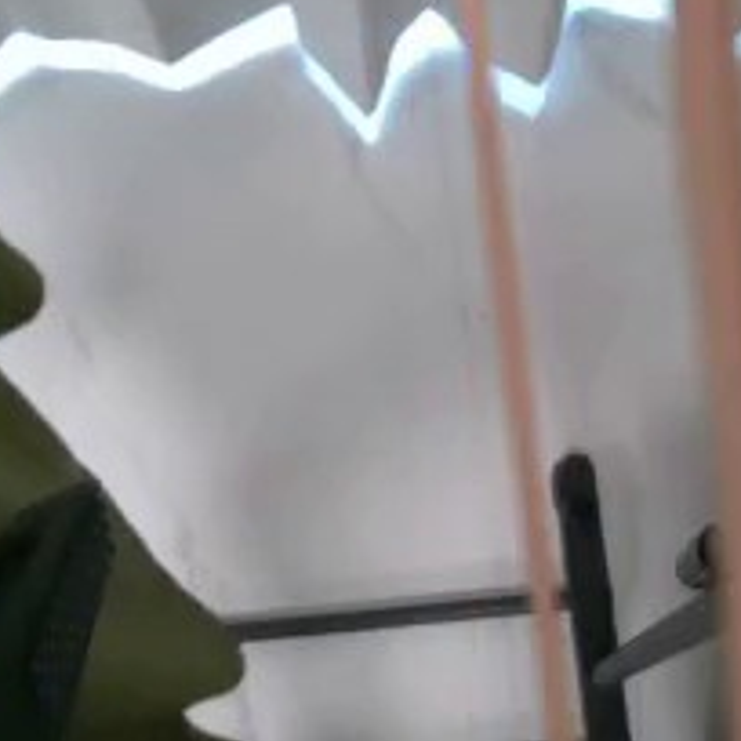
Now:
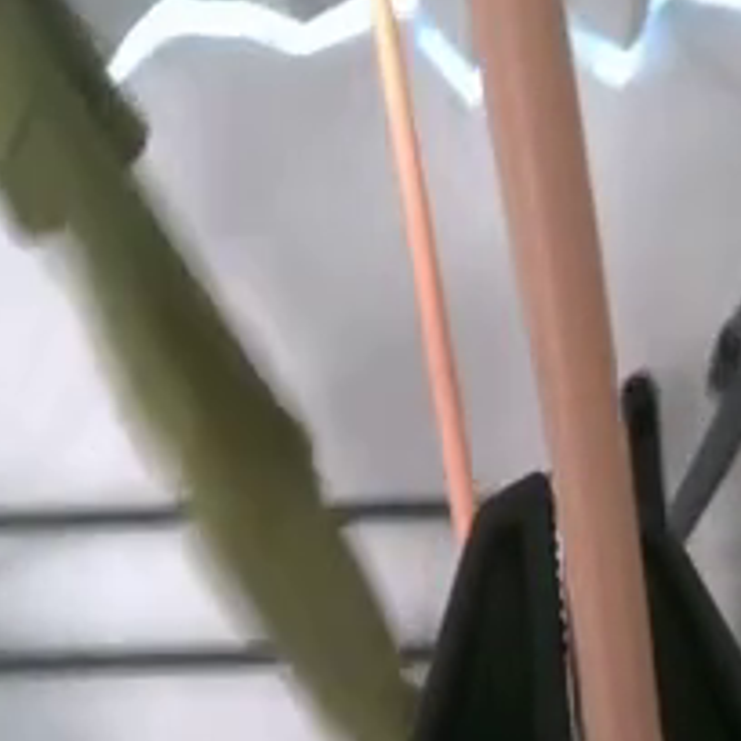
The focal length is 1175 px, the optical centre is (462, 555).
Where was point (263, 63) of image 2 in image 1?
[129, 108]
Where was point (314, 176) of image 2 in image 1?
[197, 238]
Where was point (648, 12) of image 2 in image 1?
[560, 33]
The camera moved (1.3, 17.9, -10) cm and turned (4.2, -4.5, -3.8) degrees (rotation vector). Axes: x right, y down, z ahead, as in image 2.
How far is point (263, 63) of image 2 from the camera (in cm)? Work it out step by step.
Same point in image 1: (129, 108)
Lens distortion: small
Without the rotation = (129, 108) rotated by (-4.2, 4.5, 3.8) degrees = (260, 194)
Shift in y = 194 − 63 = 131 px
Pixels from centre = 194 − 555 = -361 px
Depth = (focal length × move down − pixels from centre × move ahead) / shift = (1175 × 17.9 − (-361) × (-10)) / 131 = (21032.5 − 3610) / 131 = 17422.5 / 131 = 133.0 cm
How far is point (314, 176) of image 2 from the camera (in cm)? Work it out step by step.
Same point in image 1: (197, 238)
Lens distortion: small
Without the rotation = (197, 238) rotated by (-4.2, 4.5, 3.8) degrees = (314, 319)
Shift in y = 319 − 176 = 143 px
Pixels from centre = 319 − 555 = -236 px
Depth = (focal length × move down − pixels from centre × move ahead) / shift = (1175 × 17.9 − (-236) × (-10)) / 143 = (21032.5 − 2360) / 143 = 18672.5 / 143 = 130.6 cm
